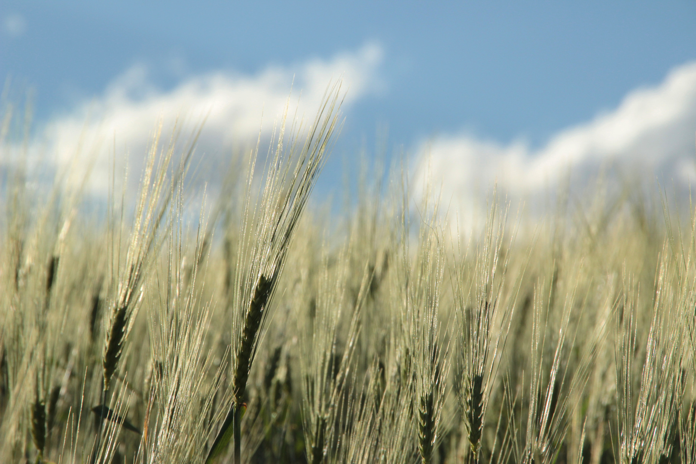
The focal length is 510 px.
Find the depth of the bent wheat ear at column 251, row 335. 11.7 inches
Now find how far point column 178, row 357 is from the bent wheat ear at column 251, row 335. 2.3 inches
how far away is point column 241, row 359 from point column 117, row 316 4.0 inches
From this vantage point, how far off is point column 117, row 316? 13.4 inches
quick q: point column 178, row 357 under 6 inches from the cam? Nope
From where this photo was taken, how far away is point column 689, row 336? 13.4 inches
